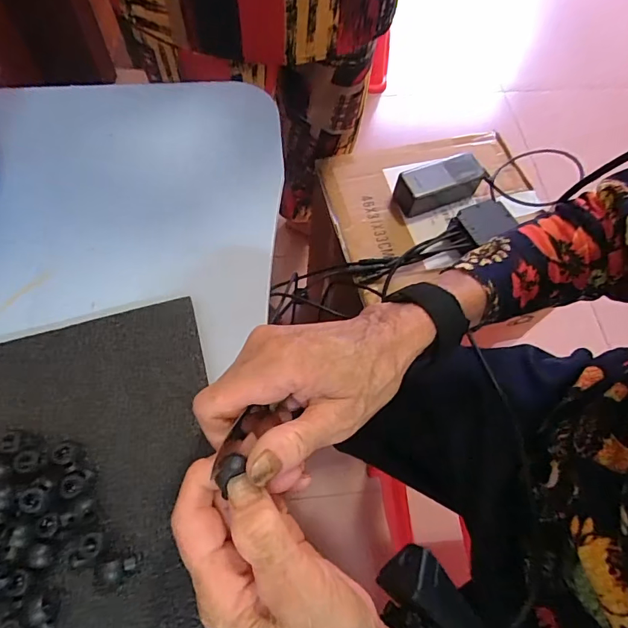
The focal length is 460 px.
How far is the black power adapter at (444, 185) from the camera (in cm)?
70.6
